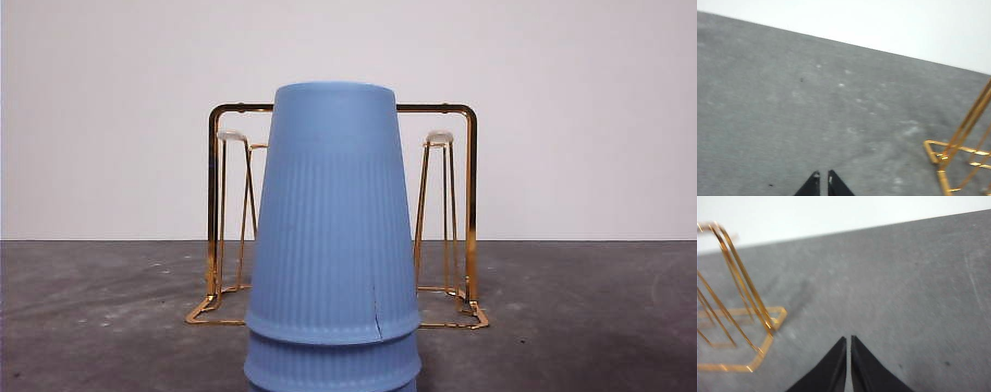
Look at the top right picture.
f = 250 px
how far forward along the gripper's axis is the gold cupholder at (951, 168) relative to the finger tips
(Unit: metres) 0.195 m
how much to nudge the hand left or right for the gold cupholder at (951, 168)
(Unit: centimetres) 17.6 cm to the right
